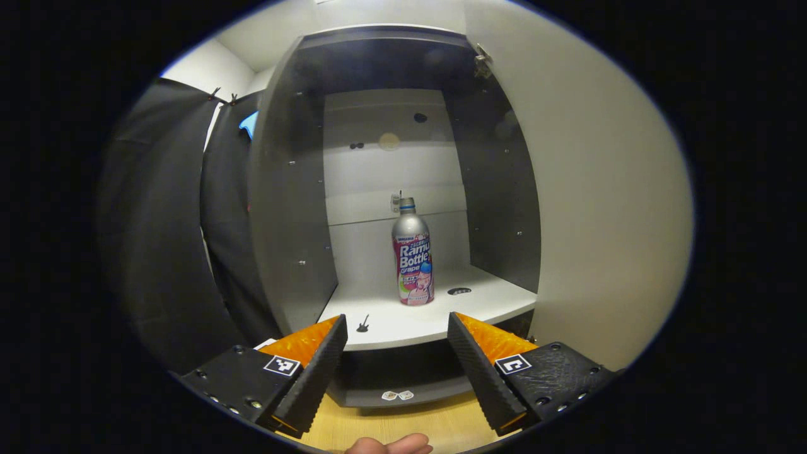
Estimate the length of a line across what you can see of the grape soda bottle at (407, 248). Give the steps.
Actual size ≈ 5.7 cm
Edge pixels: (394, 250), (430, 246)
Apparent size = √((430 - 394)² + (250 - 246)²) = 36 px
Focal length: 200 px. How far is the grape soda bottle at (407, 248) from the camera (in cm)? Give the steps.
Distance from the camera = focal length × actual size / apparent size = 200 × 5.7 / 36 = 31.7 cm
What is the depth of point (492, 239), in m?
0.395
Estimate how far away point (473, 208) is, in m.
0.463
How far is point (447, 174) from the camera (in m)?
0.495
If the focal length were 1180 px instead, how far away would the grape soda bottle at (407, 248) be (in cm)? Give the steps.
Distance from the camera = focal length × actual size / apparent size = 1180 × 5.7 / 36 = 186.8 cm
